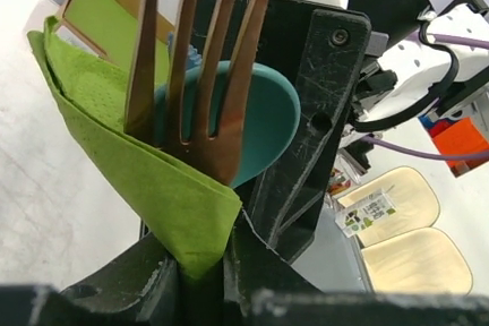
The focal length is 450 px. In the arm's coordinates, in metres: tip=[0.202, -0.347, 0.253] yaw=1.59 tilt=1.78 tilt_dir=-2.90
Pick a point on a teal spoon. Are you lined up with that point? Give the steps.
Teal spoon: pixel (258, 121)
Going straight down, the gripper lands at: (211, 205)
Error right in the image ≈ -0.014 m (measured parallel to the ground, though from here the point appears right of the landing spot)
Error up in the image ≈ -0.003 m
Image right, in the arm's axes = (cos(yaw), sin(yaw)) = (cos(1.59), sin(1.59)) = (-0.019, 1.000)
Image up, in the arm's axes = (-sin(yaw), cos(yaw)) = (-1.000, -0.019)
Move = error right · image right + error up · image up = -0.014 · (-0.019, 1.000) + (-0.003) · (-1.000, -0.019) = (0.003, -0.014) m
New position = tip + move = (0.202, -0.347) + (0.003, -0.014) = (0.205, -0.361) m
Distance to move = √(0.003² + (-0.014)²) = 0.014 m
Lined up (within 0.02 m)? 0.014 < 0.02, so yes
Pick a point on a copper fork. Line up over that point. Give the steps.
Copper fork: pixel (207, 148)
Going straight down, the gripper lands at: (211, 205)
Error right in the image ≈ -0.025 m
Error up in the image ≈ -0.022 m (measured parallel to the ground, though from here the point appears above the landing spot)
Image right, in the arm's axes = (cos(yaw), sin(yaw)) = (cos(1.59), sin(1.59)) = (-0.019, 1.000)
Image up, in the arm's axes = (-sin(yaw), cos(yaw)) = (-1.000, -0.019)
Move = error right · image right + error up · image up = -0.025 · (-0.019, 1.000) + (-0.022) · (-1.000, -0.019) = (0.022, -0.025) m
New position = tip + move = (0.202, -0.347) + (0.022, -0.025) = (0.224, -0.372) m
Distance to move = √(0.022² + (-0.025)²) = 0.033 m
Lined up before the move (within 0.02 m)? 0.033 ≥ 0.02, so no
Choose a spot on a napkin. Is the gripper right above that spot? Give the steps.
Napkin: pixel (133, 154)
Going straight down, the gripper lands at: (211, 205)
Error right in the image ≈ -0.041 m
Error up in the image ≈ -0.032 m (measured parallel to the ground, though from here the point appears above the landing spot)
Image right, in the arm's axes = (cos(yaw), sin(yaw)) = (cos(1.59), sin(1.59)) = (-0.019, 1.000)
Image up, in the arm's axes = (-sin(yaw), cos(yaw)) = (-1.000, -0.019)
Move = error right · image right + error up · image up = -0.041 · (-0.019, 1.000) + (-0.032) · (-1.000, -0.019) = (0.033, -0.040) m
New position = tip + move = (0.202, -0.347) + (0.033, -0.040) = (0.235, -0.387) m
Distance to move = √(0.033² + (-0.040)²) = 0.052 m
Lined up (within 0.02 m)? 0.052 ≥ 0.02, so no
